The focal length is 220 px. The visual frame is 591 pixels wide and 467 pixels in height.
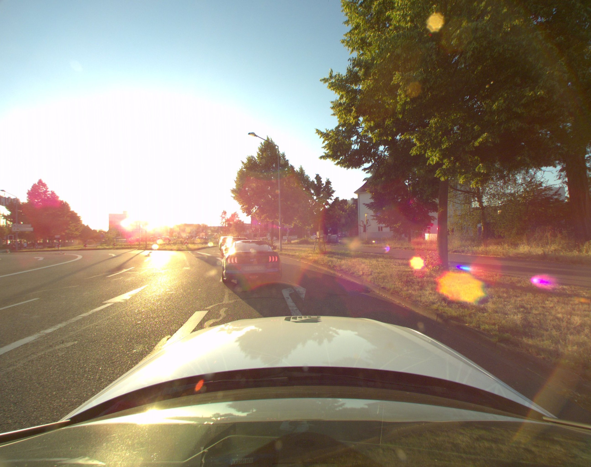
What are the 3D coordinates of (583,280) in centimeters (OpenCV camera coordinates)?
(803, 136, 626)

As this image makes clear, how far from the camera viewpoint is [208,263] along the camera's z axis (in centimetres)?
1309

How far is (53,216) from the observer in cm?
4789

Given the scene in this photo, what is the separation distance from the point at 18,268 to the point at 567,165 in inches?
1139

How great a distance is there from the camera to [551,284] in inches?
236

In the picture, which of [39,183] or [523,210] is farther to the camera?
[39,183]

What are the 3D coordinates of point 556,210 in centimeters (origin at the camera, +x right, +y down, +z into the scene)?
(2044, -168, 1757)

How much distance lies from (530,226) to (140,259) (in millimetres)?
31277

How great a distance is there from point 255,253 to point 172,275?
4.77m

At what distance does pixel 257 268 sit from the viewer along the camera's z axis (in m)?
6.57

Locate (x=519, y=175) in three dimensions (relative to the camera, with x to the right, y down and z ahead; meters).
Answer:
(19.71, -4.99, 19.80)

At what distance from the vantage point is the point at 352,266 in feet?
32.2

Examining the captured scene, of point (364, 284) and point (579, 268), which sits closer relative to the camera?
point (364, 284)

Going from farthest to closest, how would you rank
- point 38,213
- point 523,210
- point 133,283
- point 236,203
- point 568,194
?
point 38,213
point 236,203
point 523,210
point 568,194
point 133,283

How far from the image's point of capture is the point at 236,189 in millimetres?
22547

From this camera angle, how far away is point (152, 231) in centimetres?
3636

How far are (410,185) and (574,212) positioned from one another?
33.8 ft

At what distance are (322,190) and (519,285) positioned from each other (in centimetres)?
1131

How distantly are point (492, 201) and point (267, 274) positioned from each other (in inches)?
772

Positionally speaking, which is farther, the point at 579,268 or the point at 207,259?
the point at 207,259

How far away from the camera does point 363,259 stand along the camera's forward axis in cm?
1272

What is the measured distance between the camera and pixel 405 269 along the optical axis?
28.7 feet

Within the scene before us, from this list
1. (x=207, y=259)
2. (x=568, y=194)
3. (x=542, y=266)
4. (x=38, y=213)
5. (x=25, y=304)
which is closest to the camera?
(x=25, y=304)
